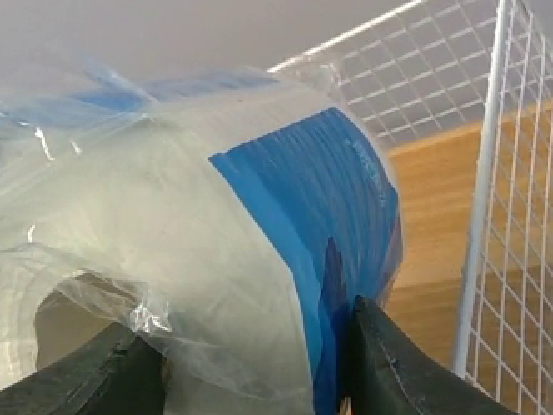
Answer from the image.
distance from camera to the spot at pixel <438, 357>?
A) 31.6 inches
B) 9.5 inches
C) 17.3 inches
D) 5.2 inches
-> B
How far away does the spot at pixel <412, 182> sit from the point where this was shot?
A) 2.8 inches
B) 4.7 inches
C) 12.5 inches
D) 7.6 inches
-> C
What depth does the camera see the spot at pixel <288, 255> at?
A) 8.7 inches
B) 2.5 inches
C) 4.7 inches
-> C
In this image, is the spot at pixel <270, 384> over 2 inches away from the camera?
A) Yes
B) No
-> A
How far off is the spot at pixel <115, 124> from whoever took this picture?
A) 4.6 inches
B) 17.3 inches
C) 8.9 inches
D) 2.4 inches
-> A
